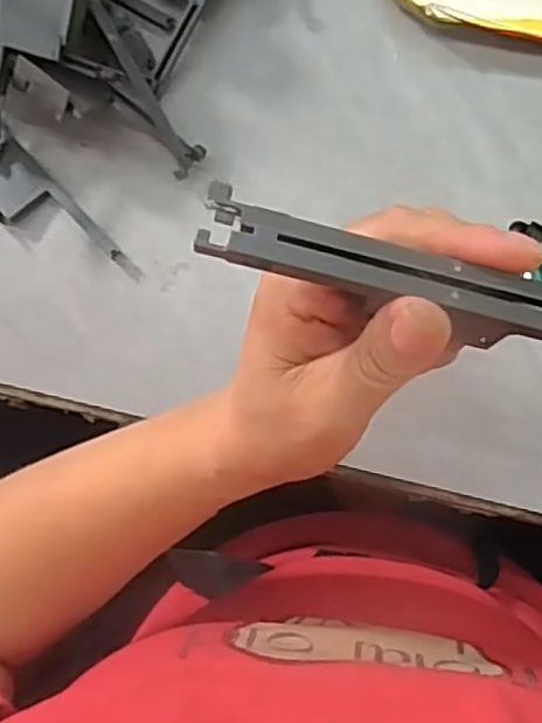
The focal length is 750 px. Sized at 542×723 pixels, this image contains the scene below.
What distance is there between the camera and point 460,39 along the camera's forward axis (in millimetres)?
380

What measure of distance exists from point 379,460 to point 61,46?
9.55 inches

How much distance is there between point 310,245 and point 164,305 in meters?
0.205

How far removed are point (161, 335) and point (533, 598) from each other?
0.256 metres

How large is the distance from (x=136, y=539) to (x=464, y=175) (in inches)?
9.21

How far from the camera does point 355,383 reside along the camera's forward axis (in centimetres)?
22.0

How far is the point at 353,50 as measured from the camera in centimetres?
39.3

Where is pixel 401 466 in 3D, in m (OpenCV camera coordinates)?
(0.068, 0.053, 0.373)

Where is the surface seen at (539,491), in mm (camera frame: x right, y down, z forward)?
(132, 64, 349)

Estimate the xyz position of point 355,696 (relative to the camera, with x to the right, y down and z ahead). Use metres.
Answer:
(0.031, 0.115, 0.255)

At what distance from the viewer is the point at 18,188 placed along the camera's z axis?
0.407 metres

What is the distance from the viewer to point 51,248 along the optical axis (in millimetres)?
411

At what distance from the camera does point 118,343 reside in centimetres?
40.1

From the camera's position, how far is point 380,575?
0.392m

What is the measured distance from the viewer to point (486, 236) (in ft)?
0.668

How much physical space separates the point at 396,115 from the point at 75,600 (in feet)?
0.901

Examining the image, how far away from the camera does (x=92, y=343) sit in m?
0.403
